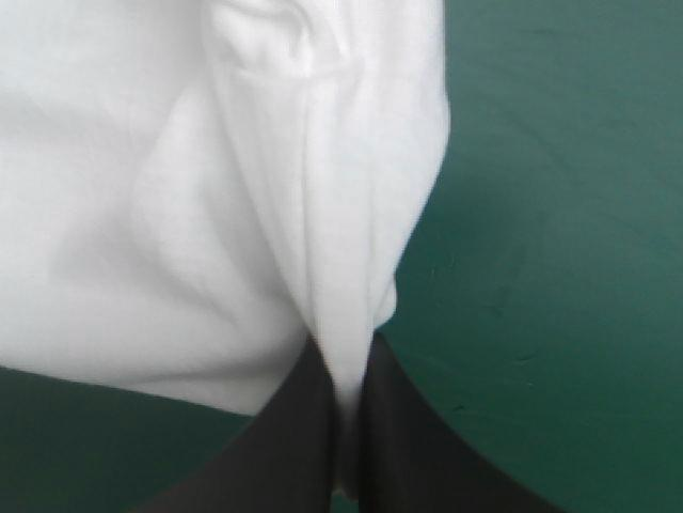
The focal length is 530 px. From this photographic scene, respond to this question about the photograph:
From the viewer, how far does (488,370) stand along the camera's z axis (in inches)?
7.20

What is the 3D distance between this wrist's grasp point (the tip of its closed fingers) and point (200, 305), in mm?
51

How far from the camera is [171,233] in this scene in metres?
0.146

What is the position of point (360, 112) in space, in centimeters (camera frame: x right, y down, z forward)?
(0.5, -2.9, 12.8)

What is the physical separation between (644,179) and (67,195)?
6.77 inches

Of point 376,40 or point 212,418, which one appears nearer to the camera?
point 376,40

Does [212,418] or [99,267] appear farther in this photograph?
[212,418]

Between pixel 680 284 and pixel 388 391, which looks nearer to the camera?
pixel 388 391

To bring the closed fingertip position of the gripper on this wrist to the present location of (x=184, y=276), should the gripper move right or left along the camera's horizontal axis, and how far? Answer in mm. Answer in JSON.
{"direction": "left", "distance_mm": 45}

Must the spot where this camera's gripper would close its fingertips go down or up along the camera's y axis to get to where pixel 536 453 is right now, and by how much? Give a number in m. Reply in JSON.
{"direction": "down", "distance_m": 0.048}

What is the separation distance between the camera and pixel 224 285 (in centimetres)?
14.6

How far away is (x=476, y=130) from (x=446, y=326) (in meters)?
0.066

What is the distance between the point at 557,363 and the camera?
180 millimetres

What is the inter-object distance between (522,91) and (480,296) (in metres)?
0.066

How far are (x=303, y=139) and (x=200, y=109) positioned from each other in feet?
0.122

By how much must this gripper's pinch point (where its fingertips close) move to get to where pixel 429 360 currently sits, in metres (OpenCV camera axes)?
(0.030, 0.013, 0.061)

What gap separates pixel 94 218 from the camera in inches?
6.20

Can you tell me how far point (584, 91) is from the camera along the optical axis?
15.2 centimetres

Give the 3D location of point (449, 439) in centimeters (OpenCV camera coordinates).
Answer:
(1.6, 3.1, 7.8)

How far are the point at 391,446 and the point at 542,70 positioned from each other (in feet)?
0.390

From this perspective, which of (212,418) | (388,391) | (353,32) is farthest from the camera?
(212,418)

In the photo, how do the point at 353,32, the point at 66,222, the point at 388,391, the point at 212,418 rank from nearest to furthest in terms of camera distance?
1. the point at 388,391
2. the point at 353,32
3. the point at 66,222
4. the point at 212,418

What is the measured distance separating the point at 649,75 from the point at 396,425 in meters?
0.128

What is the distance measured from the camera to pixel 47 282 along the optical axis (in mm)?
162

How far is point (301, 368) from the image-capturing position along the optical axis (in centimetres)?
9.9

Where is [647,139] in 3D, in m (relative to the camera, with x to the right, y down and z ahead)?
(0.090, -0.027, 0.156)

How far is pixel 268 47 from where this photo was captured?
13.1cm
